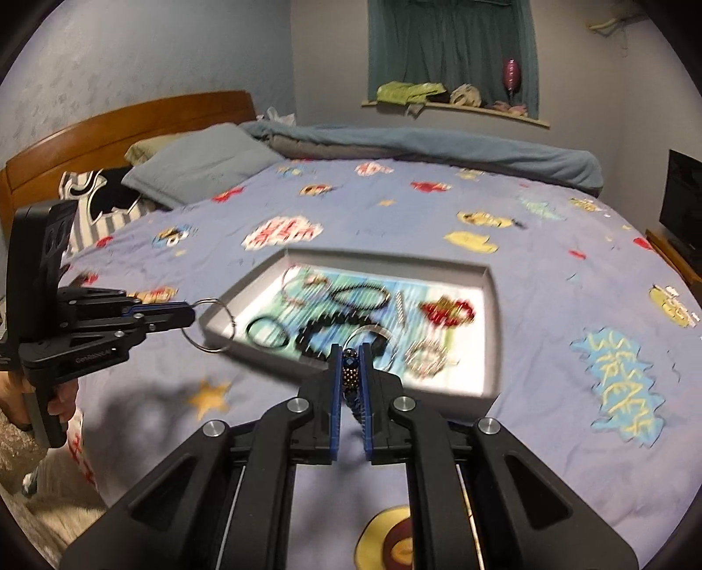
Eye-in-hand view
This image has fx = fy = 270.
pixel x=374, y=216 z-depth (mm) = 565
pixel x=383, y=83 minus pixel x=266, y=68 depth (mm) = 270
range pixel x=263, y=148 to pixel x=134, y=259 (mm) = 954
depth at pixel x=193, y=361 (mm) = 257
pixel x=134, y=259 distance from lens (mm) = 496
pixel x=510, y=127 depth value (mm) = 1618
